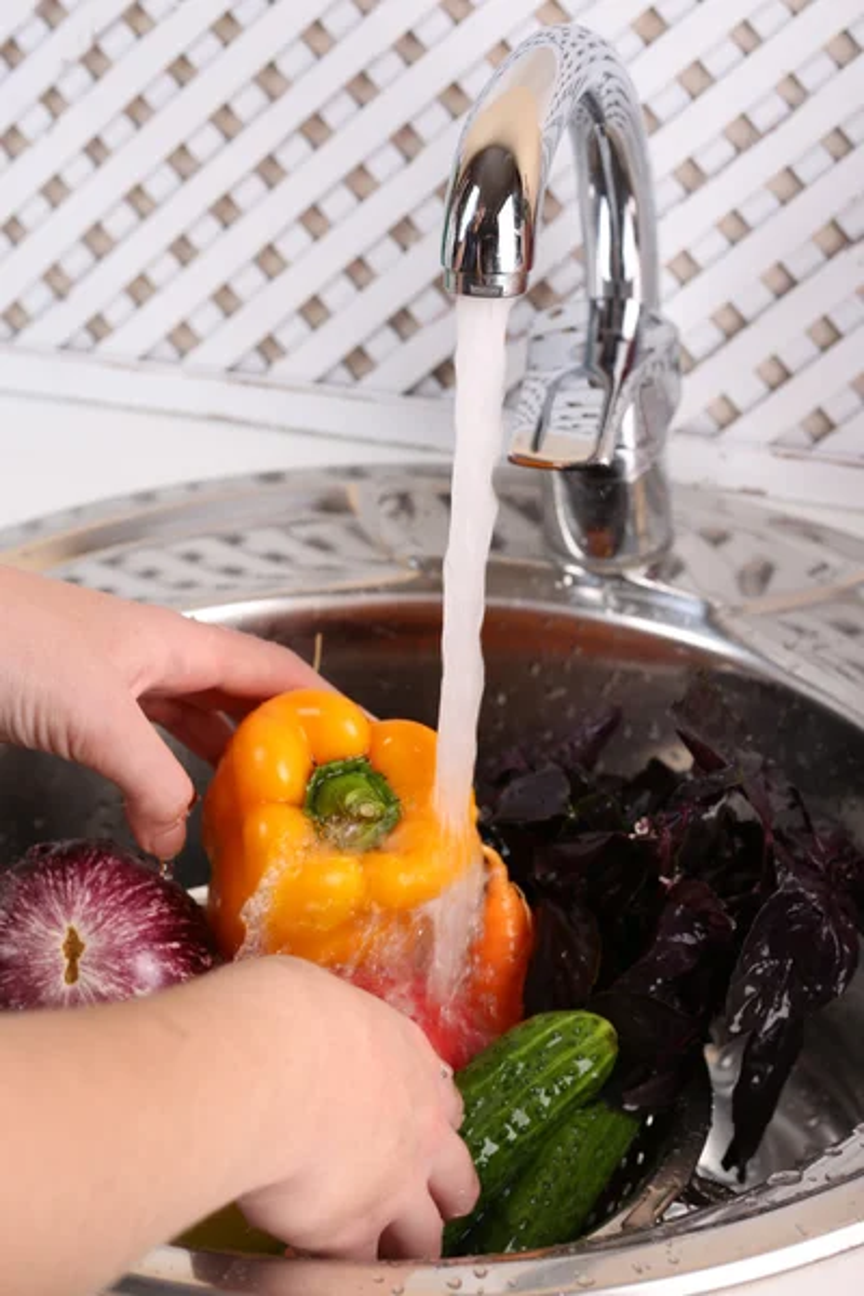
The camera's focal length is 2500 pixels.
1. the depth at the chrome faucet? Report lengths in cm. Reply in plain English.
96.1 centimetres.
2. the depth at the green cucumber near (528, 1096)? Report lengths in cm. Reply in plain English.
80.4 centimetres.
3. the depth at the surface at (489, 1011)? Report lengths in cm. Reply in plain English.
87.6 centimetres.
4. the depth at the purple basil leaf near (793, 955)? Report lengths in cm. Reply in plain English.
83.3 centimetres.
